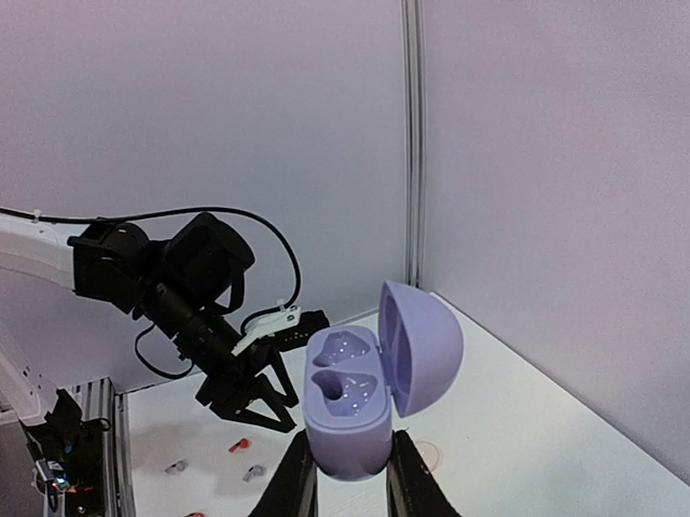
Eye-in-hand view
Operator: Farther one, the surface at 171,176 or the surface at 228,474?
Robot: surface at 171,176
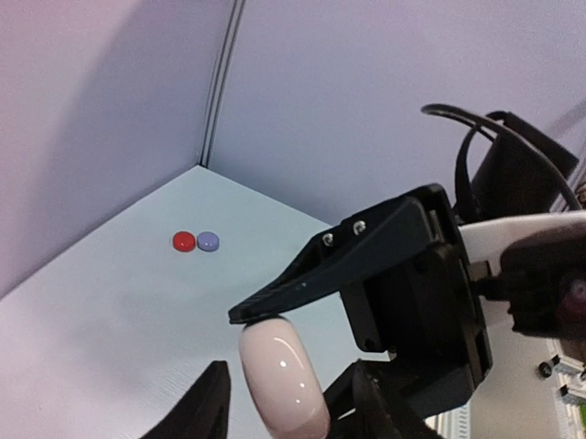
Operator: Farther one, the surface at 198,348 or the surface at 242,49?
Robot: surface at 242,49
